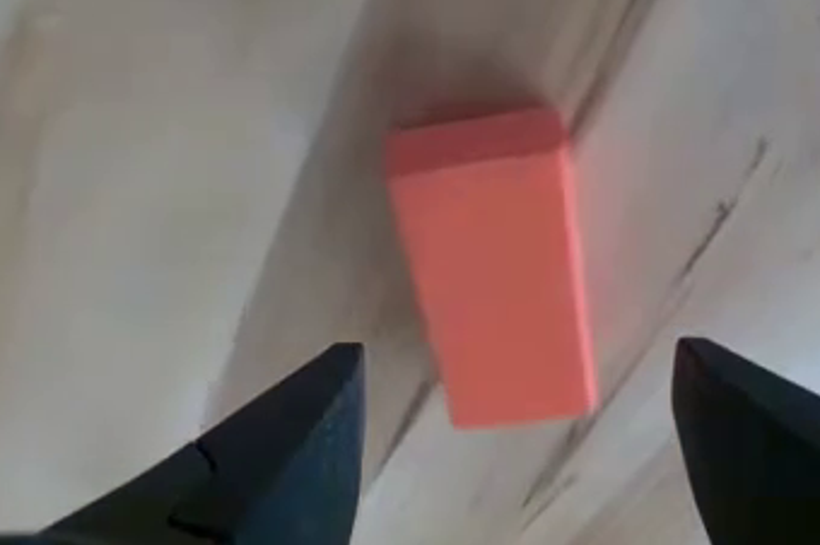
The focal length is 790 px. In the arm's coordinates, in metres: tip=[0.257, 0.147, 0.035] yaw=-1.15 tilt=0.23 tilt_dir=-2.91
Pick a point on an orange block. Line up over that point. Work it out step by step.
Orange block: at (478, 174)
Where the gripper would land: (524, 256)
Gap right in the picture ≈ -0.008 m
Gap up in the picture ≈ 0.016 m
Picture right, in the arm's axes = (cos(yaw), sin(yaw)) = (cos(-1.15), sin(-1.15)) = (0.408, -0.913)
Picture up, in the arm's axes = (-sin(yaw), cos(yaw)) = (0.913, 0.408)
Move = gap right × picture right + gap up × picture up = -0.008 × (0.408, -0.913) + 0.016 × (0.913, 0.408) = (0.011, 0.014) m
New position = tip + move = (0.257, 0.147) + (0.011, 0.014) = (0.268, 0.161) m
Length of the move = √(0.011² + 0.014²) = 0.018 m
Already lined up (within 0.02 m)? 0.018 < 0.02, so yes
